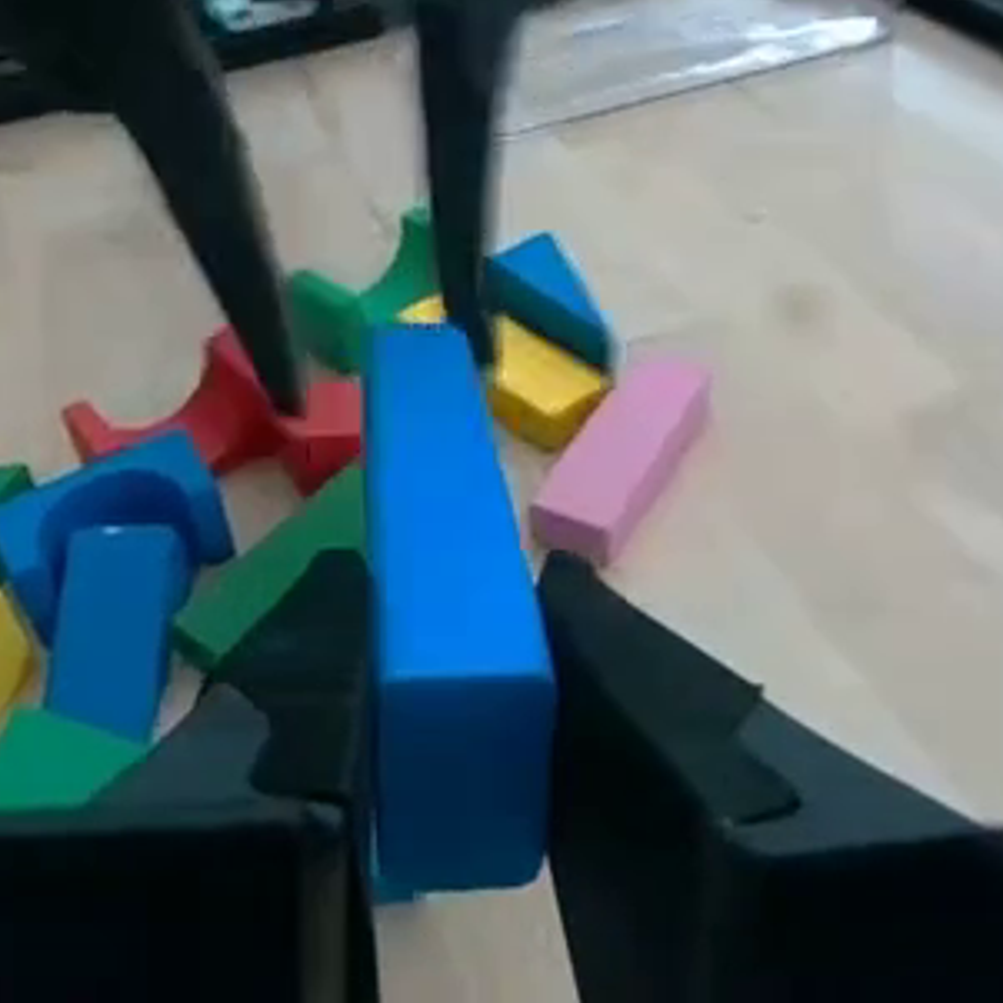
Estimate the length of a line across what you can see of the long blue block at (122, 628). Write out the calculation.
Real size ≈ 2.8 cm
Edges: (59, 616), (163, 637)
Apparent size = √((163 − 59)² + (637 − 616)²) = 106 px
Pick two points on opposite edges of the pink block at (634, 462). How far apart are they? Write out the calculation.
Real size ≈ 2.8 cm
Edges: (584, 428), (666, 485)
Apparent size = √((666 − 584)² + (485 − 428)²) = 100 px
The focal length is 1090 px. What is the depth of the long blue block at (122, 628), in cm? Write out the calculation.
Depth = focal length × real size / apparent size = 1090 × 2.8 / 106 = 28.8 cm
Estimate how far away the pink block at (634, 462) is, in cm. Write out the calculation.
Depth = focal length × real size / apparent size = 1090 × 2.8 / 100 = 30.5 cm
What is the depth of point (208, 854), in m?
0.035
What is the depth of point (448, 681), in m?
0.084
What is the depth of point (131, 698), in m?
0.270
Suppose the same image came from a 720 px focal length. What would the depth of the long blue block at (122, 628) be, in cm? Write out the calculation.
Depth = focal length × real size / apparent size = 720 × 2.8 / 106 = 19.0 cm
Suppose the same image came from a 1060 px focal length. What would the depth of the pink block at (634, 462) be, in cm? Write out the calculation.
Depth = focal length × real size / apparent size = 1060 × 2.8 / 100 = 29.7 cm
